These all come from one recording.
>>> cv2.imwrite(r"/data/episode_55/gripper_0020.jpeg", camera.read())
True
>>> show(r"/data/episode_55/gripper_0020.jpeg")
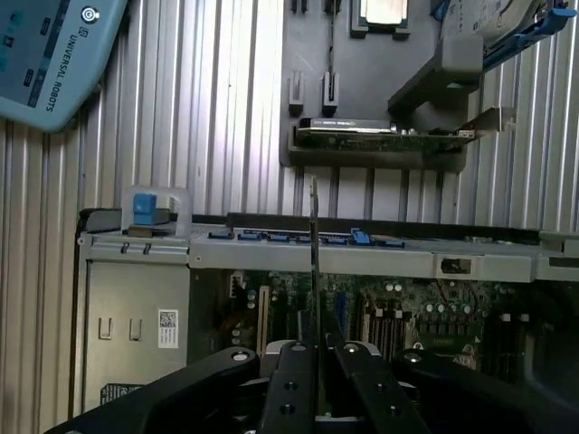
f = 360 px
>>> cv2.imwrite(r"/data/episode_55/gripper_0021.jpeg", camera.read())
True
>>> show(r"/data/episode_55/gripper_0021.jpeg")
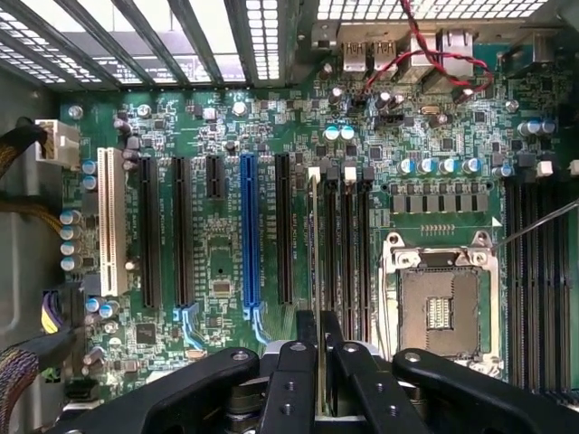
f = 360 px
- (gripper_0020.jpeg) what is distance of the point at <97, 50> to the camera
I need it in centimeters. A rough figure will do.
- approximately 35 cm
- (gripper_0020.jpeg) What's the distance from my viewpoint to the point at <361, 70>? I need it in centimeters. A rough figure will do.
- approximately 39 cm
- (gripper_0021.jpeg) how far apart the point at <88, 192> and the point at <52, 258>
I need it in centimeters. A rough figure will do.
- approximately 5 cm
